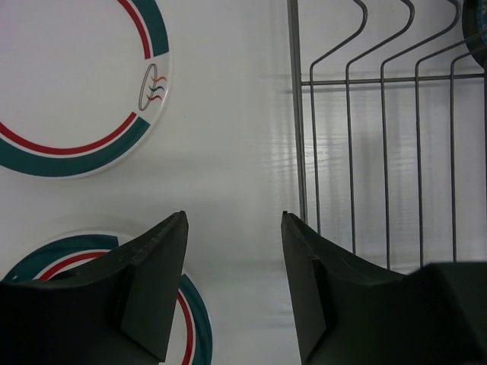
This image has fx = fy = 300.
> Seen from the camera, to align the gripper with the oval emblem at <155, 85>, should I move the oval emblem at <155, 85> left or right?
Right
> After giving the photo a quarter turn to the left, is the gripper below or above the oval emblem at <155, 85>?
Above
